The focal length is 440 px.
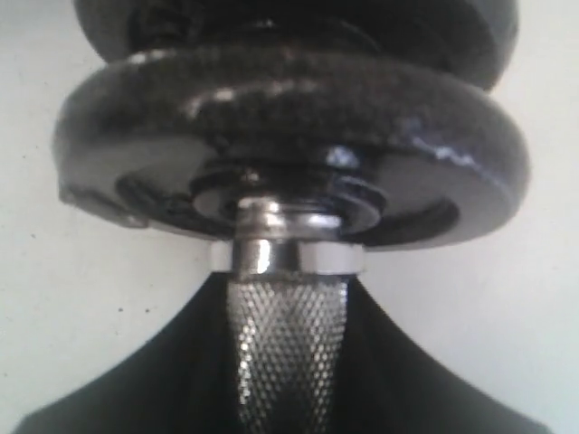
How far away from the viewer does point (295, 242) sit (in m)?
0.08

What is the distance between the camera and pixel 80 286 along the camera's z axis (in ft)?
0.46

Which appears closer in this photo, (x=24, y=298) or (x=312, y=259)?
(x=312, y=259)

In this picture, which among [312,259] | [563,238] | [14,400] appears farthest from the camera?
[563,238]

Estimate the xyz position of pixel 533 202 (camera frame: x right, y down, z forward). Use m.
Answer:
(0.095, 0.002, 0.174)

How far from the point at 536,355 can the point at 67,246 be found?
0.16m

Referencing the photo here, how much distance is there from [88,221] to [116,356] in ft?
0.14

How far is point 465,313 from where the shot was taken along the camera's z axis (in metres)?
0.16

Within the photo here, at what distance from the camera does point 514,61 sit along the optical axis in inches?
7.38

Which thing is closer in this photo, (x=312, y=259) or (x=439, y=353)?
(x=312, y=259)

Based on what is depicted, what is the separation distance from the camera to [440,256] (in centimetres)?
16.4

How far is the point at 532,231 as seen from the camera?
0.17 metres

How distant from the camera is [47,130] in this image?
0.479ft

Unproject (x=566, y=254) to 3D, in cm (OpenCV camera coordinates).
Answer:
(10.6, 2.2, 17.2)

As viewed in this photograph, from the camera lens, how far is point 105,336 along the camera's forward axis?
137 millimetres

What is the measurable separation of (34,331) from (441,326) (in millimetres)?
132

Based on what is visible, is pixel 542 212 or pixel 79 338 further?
pixel 542 212

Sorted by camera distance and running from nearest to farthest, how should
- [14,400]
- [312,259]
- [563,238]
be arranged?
[312,259], [14,400], [563,238]

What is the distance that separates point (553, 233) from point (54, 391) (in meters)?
0.18

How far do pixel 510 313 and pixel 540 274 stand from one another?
0.02 metres

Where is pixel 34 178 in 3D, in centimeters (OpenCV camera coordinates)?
(-8.1, -0.6, 14.3)

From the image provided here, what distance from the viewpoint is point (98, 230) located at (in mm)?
142

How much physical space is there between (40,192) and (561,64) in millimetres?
208
